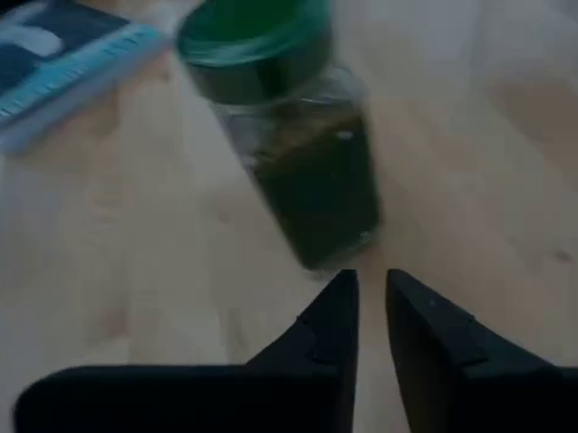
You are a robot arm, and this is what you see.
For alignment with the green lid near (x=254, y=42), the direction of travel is left.
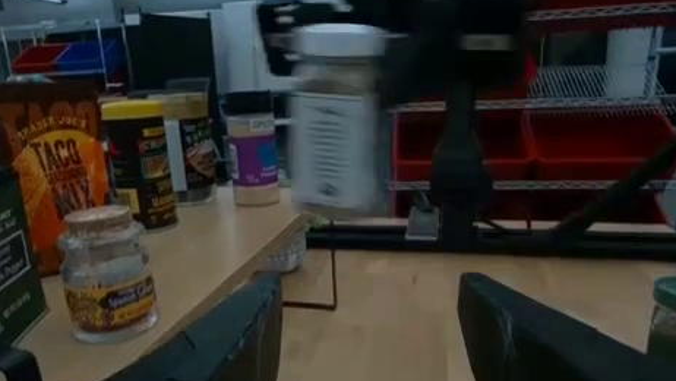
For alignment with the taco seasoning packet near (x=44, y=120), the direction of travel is left.
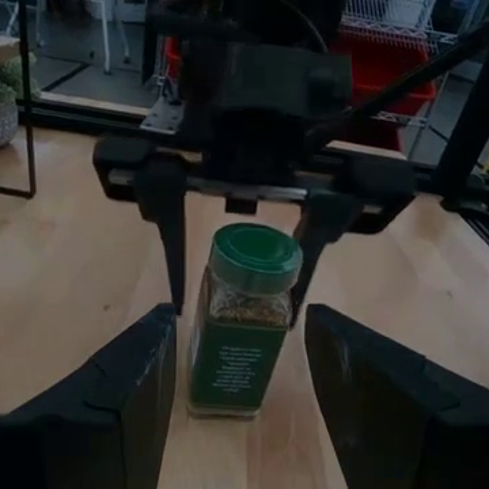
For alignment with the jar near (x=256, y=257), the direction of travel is right.
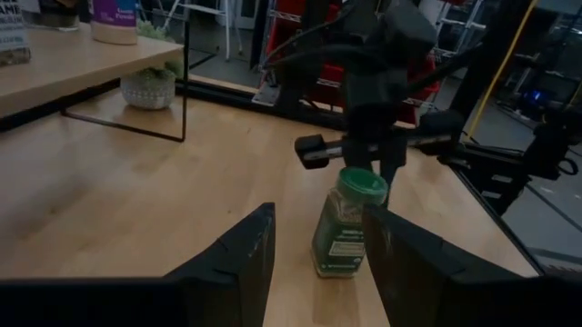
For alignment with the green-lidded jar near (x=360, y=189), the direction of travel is right.
